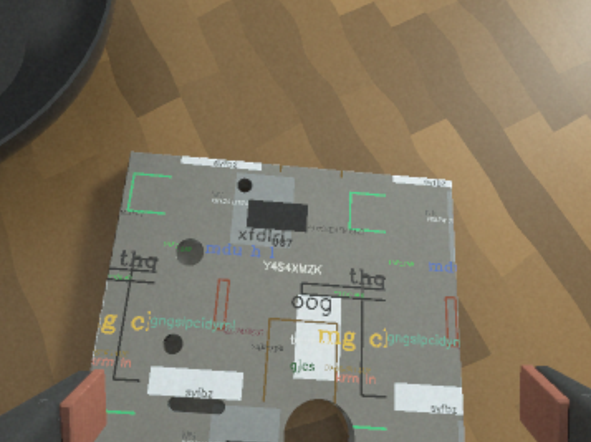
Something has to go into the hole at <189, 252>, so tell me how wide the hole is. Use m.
0.01
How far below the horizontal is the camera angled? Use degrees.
72
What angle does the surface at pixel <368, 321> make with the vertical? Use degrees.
90
